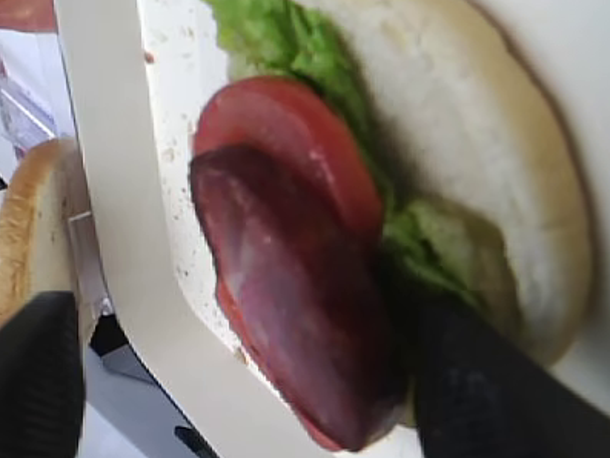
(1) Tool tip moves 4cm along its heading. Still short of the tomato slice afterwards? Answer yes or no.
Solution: No
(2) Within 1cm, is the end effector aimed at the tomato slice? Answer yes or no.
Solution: No
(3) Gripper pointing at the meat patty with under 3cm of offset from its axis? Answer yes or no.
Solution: Yes
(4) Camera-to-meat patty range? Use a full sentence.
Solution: The distance between the lens and the meat patty is 12cm.
